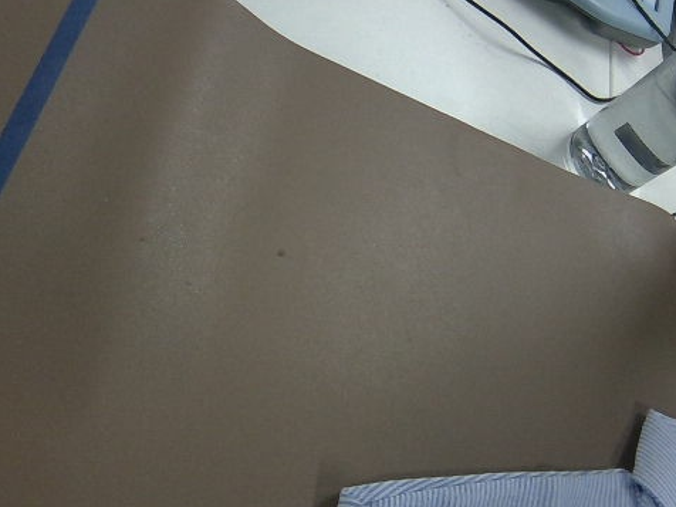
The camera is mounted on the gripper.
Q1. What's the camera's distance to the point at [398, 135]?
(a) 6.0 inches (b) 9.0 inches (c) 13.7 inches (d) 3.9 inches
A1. c

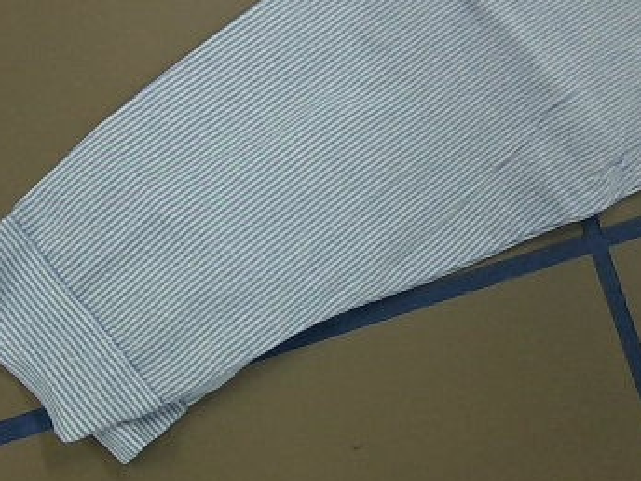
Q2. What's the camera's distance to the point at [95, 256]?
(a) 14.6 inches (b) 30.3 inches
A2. a

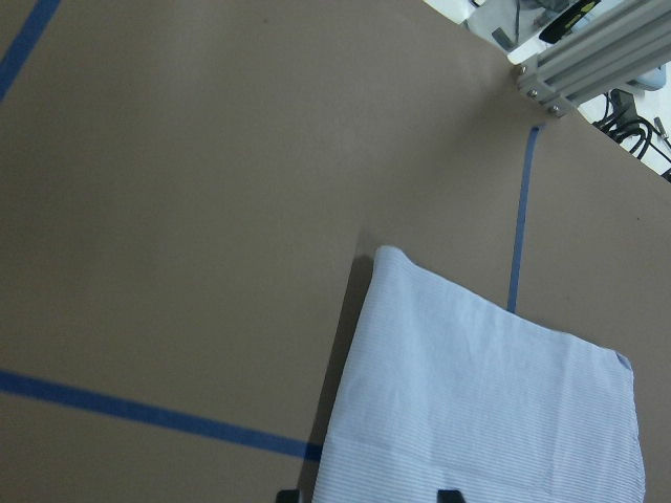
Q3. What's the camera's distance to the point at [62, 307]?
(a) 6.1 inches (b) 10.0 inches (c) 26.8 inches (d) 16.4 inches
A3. b

